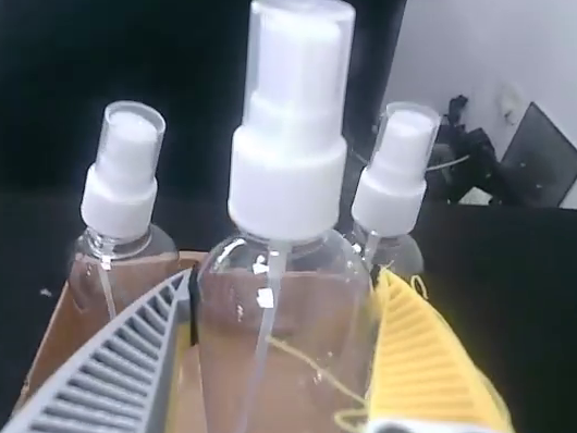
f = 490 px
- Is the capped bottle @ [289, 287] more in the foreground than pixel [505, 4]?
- yes
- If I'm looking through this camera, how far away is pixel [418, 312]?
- 11.0 centimeters
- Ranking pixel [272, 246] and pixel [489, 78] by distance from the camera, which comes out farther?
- pixel [489, 78]
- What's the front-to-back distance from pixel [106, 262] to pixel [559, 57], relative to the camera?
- 103.5 centimeters
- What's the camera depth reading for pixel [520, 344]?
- 29.8 centimeters
